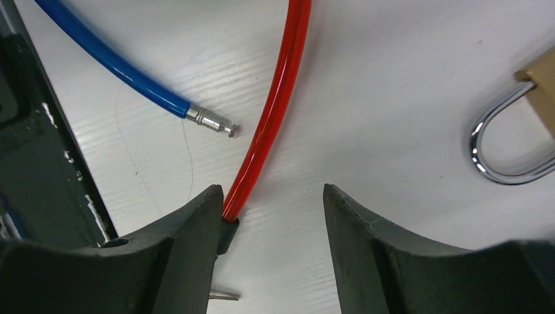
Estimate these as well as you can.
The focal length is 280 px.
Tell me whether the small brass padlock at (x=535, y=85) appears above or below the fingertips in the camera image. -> above
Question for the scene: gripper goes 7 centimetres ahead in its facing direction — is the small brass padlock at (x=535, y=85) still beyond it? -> no
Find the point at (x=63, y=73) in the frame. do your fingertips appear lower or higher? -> lower
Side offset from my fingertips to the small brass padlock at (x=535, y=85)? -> 0.147 metres to the right
